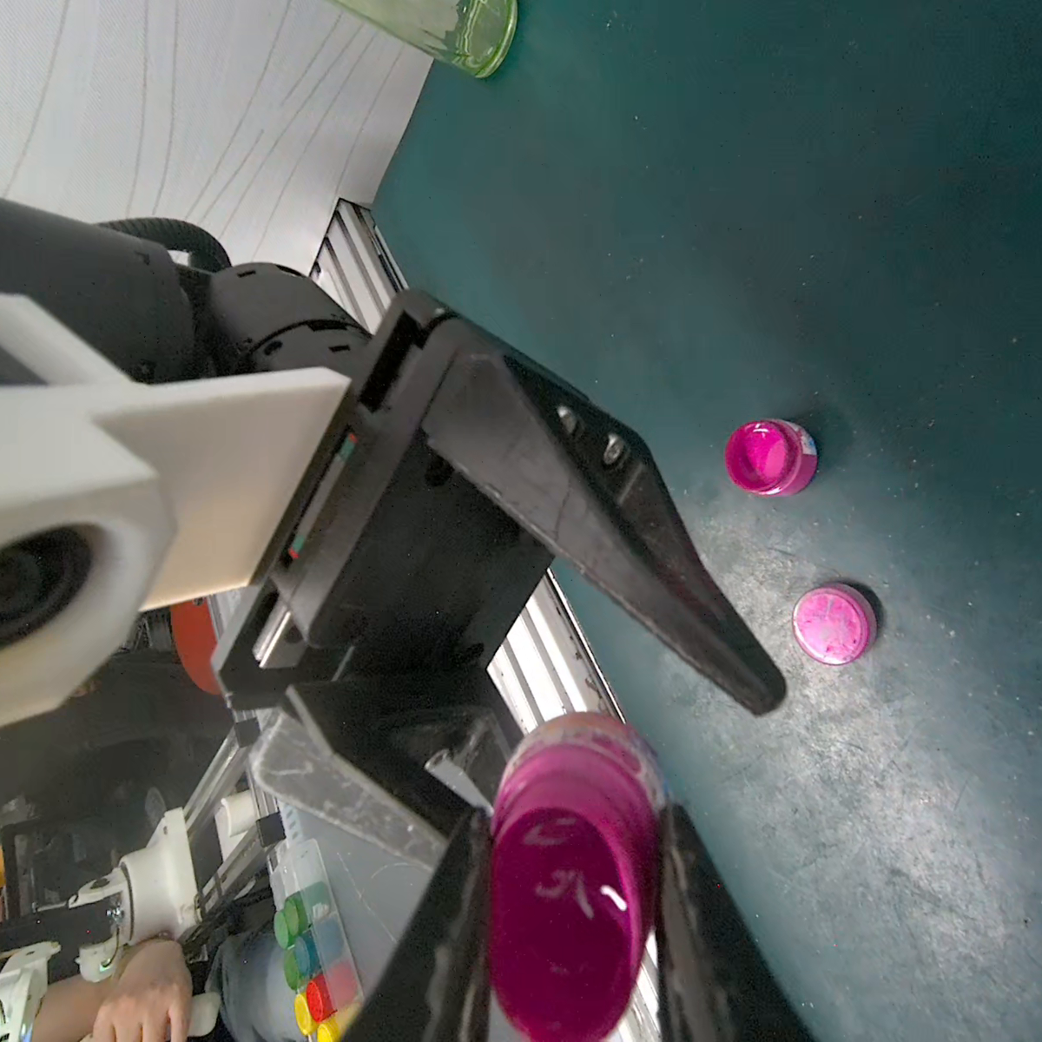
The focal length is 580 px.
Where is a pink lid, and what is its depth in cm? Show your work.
Location: (833, 613)
Edge pixels: (800, 645), (868, 603)
Size in pixels = √((868 − 800)² + (645 − 603)²) = 80 px
Actual size ≈ 3.4 cm
Distance from the camera = focal length × actual size / size in pixels = 580 × 3.4 / 80 = 24.6 cm
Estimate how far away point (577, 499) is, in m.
0.107
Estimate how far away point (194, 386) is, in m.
0.092
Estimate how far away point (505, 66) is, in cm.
42.5
